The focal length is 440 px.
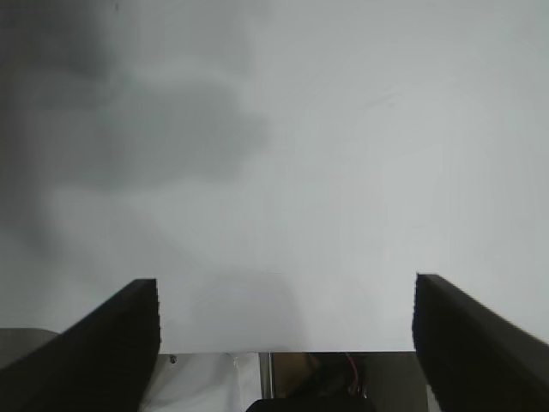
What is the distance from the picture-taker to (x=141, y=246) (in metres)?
0.299

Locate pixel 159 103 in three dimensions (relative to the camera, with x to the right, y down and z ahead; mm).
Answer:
(-72, -58, 272)

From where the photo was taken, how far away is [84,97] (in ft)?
0.886

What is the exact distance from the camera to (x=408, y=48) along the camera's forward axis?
0.270m

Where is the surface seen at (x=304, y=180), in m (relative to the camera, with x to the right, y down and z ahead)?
(0.018, -0.011, 0.290)

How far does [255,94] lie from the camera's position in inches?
10.77

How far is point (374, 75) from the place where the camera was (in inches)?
10.78

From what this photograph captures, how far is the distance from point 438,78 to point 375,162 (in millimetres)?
64

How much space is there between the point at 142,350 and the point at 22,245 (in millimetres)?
232

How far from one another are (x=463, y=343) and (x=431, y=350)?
0.018 meters

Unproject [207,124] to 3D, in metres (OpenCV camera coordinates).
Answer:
(-0.044, -0.046, 0.277)

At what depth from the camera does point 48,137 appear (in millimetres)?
276

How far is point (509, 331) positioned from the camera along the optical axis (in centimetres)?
8.8

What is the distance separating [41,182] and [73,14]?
105 mm

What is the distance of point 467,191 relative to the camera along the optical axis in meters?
0.295

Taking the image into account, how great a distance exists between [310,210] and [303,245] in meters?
0.025

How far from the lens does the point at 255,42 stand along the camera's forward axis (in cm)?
26.4

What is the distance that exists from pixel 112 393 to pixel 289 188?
0.208 metres
